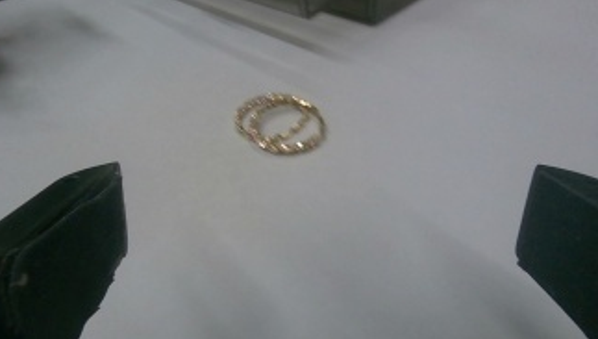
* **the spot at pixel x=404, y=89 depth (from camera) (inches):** 10.0
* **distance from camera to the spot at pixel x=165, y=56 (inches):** 12.3
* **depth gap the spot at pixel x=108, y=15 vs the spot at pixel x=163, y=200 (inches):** 7.3
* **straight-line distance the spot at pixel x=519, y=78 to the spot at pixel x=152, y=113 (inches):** 9.1
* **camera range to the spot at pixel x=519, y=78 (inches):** 9.9
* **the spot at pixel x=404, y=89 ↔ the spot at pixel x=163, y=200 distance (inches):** 6.2
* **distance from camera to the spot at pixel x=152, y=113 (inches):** 10.1
